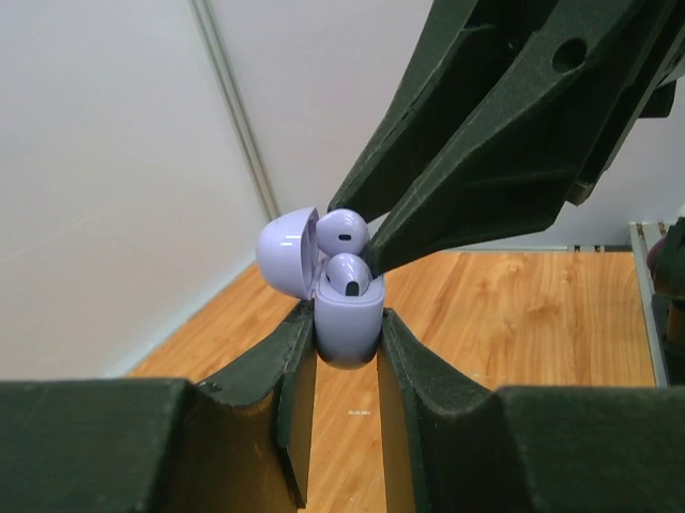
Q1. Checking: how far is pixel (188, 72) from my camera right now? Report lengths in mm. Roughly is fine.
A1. 800 mm

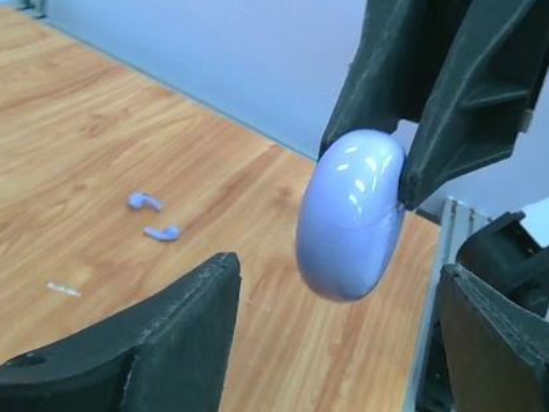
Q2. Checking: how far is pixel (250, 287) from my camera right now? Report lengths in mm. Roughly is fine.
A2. 501 mm

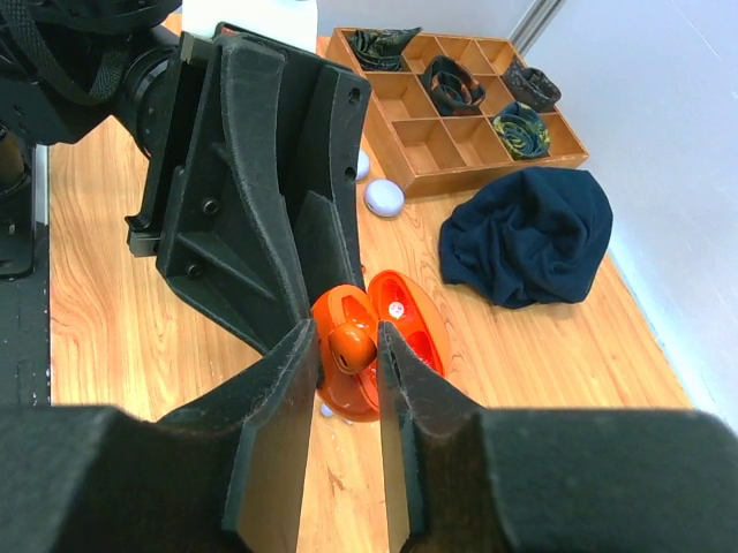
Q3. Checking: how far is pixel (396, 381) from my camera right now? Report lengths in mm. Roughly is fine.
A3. 94 mm

